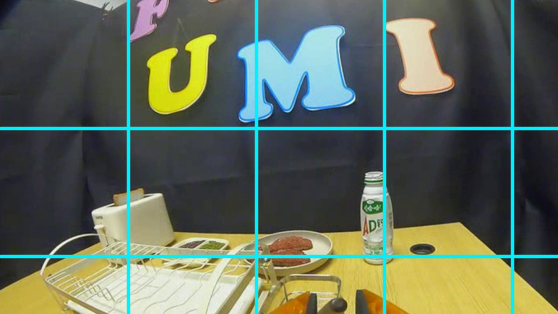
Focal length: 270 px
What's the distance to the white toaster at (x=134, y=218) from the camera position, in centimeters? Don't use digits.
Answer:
Fifty-nine centimetres.
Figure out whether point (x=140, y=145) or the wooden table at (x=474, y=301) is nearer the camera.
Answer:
The wooden table at (x=474, y=301).
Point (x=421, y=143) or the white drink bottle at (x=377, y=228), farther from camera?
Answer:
Point (x=421, y=143).
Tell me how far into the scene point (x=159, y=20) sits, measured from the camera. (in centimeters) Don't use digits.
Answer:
Ninety-two centimetres.
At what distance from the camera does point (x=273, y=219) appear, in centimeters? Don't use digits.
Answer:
Seventy-five centimetres.
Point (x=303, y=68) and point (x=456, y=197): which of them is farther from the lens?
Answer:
Point (x=303, y=68).
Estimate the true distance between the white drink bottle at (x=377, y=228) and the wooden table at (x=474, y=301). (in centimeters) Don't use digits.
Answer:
Twenty-two centimetres.
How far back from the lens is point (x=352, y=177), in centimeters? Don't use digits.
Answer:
Sixty-eight centimetres.
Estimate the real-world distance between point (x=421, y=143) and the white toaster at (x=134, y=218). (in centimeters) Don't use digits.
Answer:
Seventy-seven centimetres.
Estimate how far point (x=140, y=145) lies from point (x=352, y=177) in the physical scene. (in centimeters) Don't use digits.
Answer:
Seventy-six centimetres.
